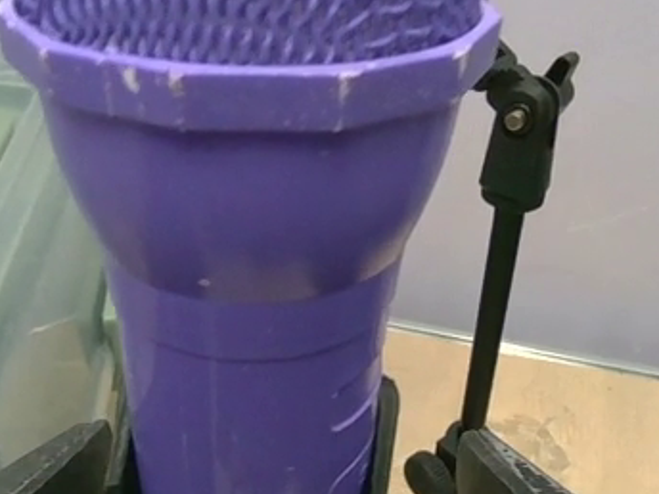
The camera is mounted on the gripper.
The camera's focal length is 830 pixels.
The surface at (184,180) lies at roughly 8 cm from the camera.
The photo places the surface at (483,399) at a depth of 32 cm.
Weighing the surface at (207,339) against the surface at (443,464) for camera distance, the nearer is the surface at (207,339).
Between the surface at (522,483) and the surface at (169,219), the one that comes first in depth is the surface at (169,219).
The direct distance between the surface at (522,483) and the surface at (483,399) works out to 21 cm.
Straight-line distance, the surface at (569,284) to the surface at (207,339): 61 cm.
